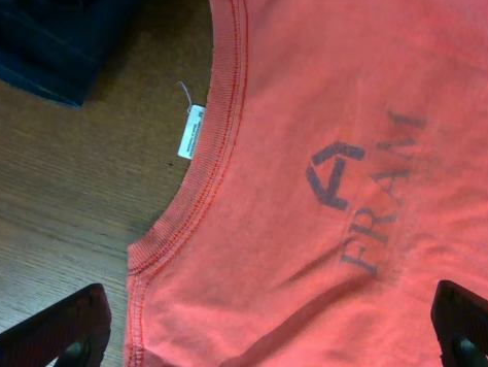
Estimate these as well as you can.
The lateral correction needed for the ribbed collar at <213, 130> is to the left.
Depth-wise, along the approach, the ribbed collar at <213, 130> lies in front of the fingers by 12.3 centimeters.
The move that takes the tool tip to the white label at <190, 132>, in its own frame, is 5.0 centimeters left, 1.0 centimeters up and 12.5 centimeters forward.
